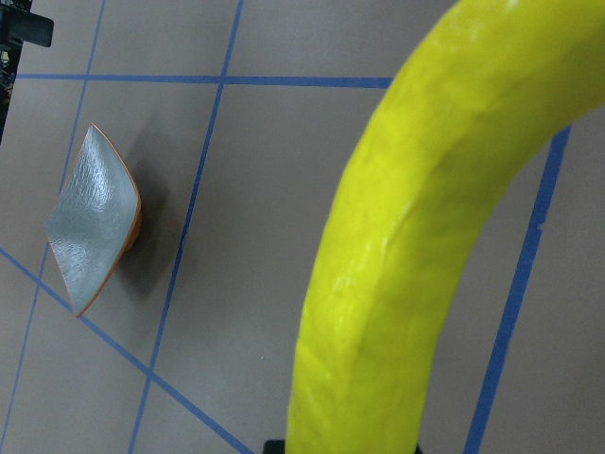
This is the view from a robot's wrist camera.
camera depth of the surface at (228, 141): 21.5 in
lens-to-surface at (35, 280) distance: 33.7 in
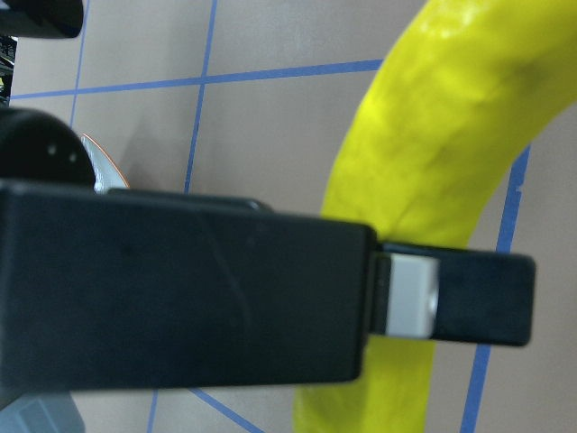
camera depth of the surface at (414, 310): 3.2 in
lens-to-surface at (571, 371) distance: 11.2 in
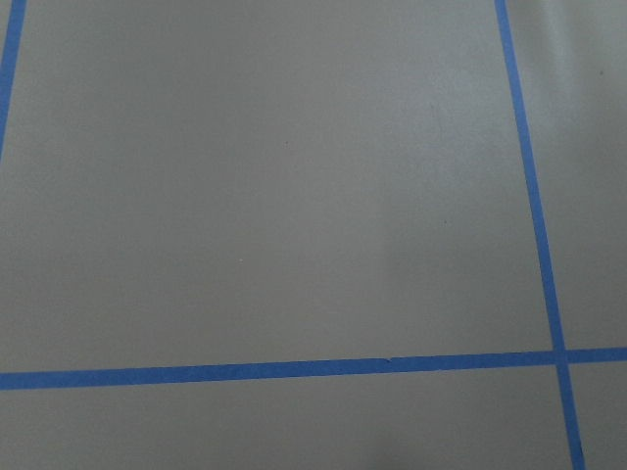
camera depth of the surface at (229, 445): 11.4 in
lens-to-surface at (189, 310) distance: 12.1 in
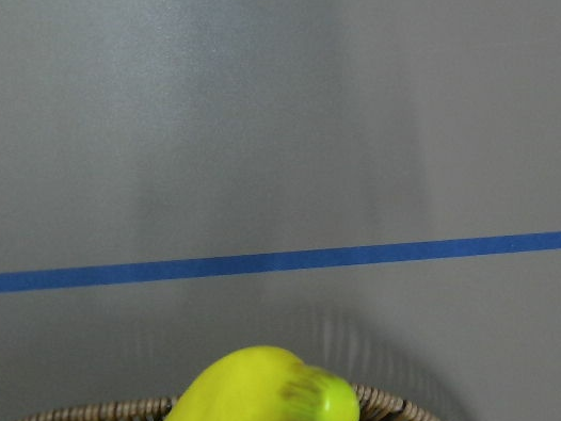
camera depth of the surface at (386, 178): 11.2 in
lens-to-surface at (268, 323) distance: 10.6 in
